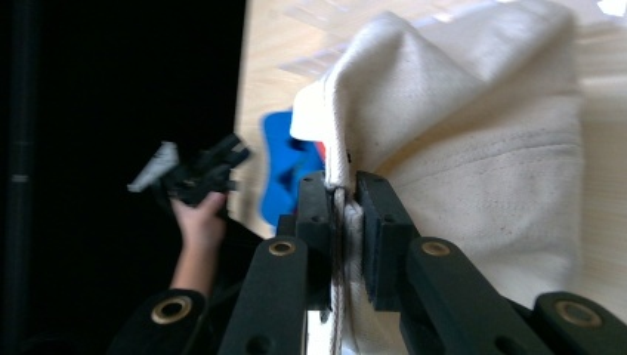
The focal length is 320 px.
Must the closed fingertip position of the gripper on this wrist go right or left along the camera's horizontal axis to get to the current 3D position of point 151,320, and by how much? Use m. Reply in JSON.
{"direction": "left", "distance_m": 0.036}

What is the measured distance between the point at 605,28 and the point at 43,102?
4.365 feet

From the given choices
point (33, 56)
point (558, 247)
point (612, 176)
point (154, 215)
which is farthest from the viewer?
point (154, 215)

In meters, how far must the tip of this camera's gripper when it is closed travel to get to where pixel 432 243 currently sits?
0.04

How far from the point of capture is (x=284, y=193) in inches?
15.98

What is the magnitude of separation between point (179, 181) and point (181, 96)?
3.034 feet

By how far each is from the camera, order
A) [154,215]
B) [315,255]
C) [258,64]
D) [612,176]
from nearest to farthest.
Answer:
[315,255]
[612,176]
[258,64]
[154,215]

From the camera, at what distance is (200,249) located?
0.52 meters

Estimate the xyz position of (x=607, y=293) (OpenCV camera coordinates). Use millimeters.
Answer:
(167, 66, 182)

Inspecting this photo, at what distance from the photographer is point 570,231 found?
0.15m

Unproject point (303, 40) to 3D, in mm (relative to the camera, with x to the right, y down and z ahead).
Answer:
(-13, -189, 443)

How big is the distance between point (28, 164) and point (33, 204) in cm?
13.2

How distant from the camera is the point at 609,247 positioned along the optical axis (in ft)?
0.60

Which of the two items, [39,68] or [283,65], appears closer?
[283,65]

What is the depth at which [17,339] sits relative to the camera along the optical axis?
1.08m

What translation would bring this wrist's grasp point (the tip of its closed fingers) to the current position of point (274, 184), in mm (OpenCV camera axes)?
(-60, 3, 314)

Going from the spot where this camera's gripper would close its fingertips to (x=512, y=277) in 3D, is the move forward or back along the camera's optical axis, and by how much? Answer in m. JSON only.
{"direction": "forward", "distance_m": 0.050}

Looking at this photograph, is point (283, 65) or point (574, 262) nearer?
point (574, 262)

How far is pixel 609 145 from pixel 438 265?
19.1 cm

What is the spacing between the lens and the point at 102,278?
3.990 feet

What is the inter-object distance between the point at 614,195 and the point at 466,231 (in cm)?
10.8

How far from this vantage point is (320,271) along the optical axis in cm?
8.1

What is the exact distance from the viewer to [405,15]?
0.30 metres

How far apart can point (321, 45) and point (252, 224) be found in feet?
1.00

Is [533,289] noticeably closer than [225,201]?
Yes

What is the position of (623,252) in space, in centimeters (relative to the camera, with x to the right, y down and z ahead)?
(17.2, 4.2, 17.7)

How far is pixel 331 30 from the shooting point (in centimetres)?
39.3
